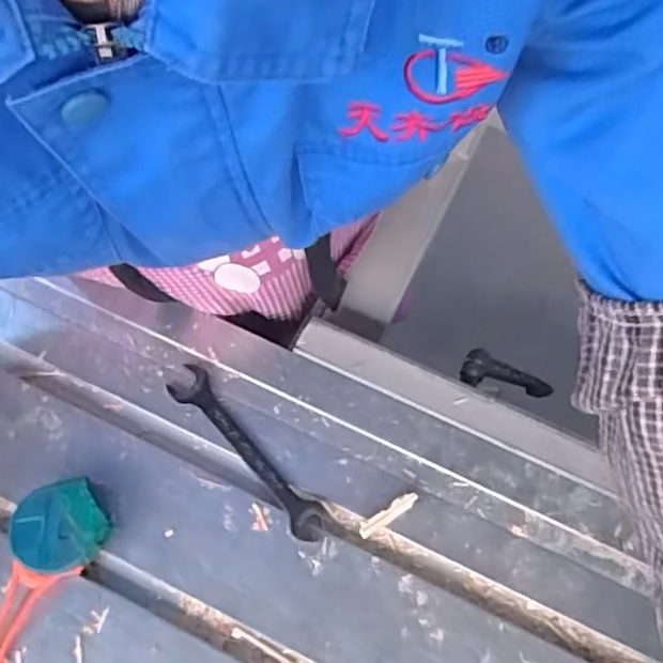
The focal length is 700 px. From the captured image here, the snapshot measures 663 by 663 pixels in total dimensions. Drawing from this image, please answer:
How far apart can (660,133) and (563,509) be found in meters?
0.380

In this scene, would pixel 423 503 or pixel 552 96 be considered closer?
pixel 552 96

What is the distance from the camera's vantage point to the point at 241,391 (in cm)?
58.2

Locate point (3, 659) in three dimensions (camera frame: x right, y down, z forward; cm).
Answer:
(-23.1, 23.1, 49.0)

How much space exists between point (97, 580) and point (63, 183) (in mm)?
345

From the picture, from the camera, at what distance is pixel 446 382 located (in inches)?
22.95

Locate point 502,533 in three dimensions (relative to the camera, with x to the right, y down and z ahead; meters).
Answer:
(0.132, 0.156, 0.539)

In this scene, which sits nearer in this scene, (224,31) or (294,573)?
(224,31)

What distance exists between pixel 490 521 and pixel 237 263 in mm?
282

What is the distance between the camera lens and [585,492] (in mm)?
553

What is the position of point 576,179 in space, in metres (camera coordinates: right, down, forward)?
(0.093, -0.058, 0.263)

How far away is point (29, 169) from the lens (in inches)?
10.73

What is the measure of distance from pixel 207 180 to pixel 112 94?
62 millimetres

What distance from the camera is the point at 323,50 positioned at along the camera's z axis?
207mm

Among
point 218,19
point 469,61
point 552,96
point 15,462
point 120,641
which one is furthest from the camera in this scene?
point 15,462

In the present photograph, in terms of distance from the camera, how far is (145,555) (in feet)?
1.711

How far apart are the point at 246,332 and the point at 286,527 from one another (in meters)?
0.173

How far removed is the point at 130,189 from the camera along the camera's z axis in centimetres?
26.9

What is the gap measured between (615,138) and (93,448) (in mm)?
453

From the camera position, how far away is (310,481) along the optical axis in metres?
0.553

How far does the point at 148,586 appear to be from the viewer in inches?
20.80

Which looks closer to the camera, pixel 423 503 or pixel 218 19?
pixel 218 19

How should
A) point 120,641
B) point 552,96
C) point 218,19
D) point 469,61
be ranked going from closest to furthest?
point 218,19, point 469,61, point 552,96, point 120,641
